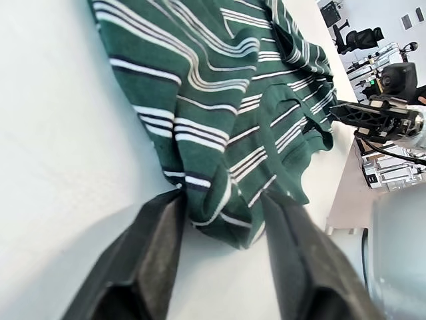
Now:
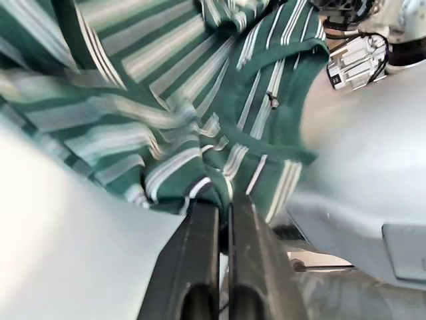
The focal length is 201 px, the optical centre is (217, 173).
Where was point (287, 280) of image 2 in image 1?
on the gripper
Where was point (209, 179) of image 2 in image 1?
moved
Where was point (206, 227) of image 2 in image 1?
on the gripper
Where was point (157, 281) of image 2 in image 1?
on the gripper
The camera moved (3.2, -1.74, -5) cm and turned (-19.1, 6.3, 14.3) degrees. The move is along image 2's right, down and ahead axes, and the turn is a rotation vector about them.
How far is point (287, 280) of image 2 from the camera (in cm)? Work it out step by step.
Same point in image 1: it moves with the camera, so can't triangulate
Depth: about 5.6 cm
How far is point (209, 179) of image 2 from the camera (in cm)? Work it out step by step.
Same point in image 1: it moved, so can't triangulate
Depth: about 8.3 cm
